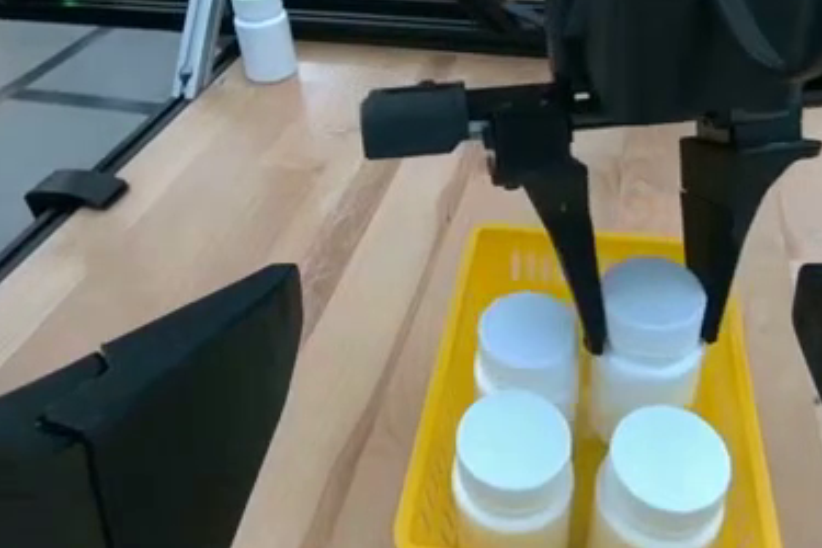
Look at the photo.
Question: Tell me the distance from the camera to the white cap seen at (656, 297).
Answer: 24.2 cm.

Question: Which of these is nearer to the robot's fingertips: the yellow basket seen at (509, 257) or the bottle seen at (514, 474)?
Answer: The bottle.

Question: If I wanted my jaws lined up with the white cap seen at (656, 297), how far would I slide sideways?
Answer: 5.1 cm to the right.

Question: Which way, up or down in the wrist camera picture, should the jaws move so they point straight at the white cap seen at (656, 297)?
Answer: Down.

